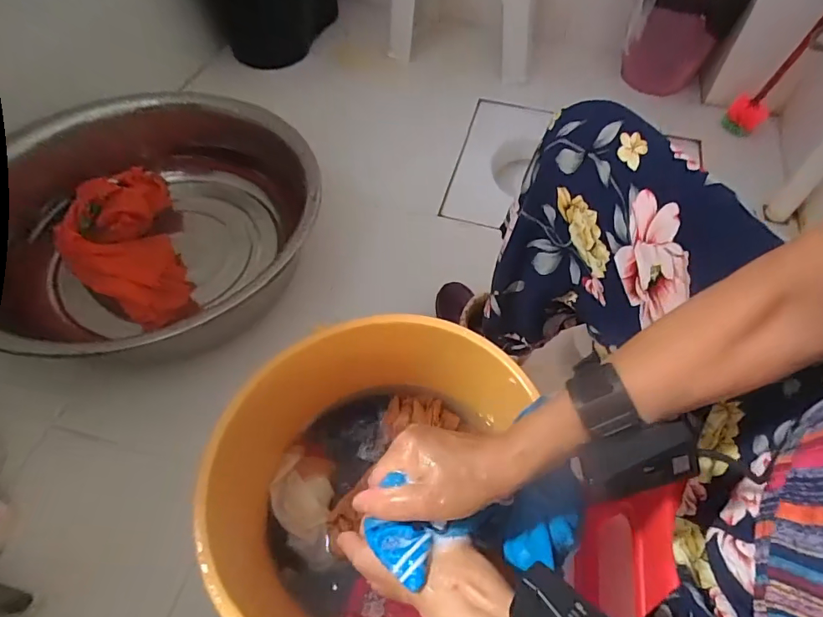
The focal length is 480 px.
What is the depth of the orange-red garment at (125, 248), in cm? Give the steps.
Opposite edges: (112, 175), (150, 330)
Actual size: about 28.2 cm
Size in pixels = sqrt((150 - 112)^2 + (330 - 175)^2) = 160 px
Distance from the camera = focal length * actual size / size in pixels = 480 * 28.2 / 160 = 84.6 cm
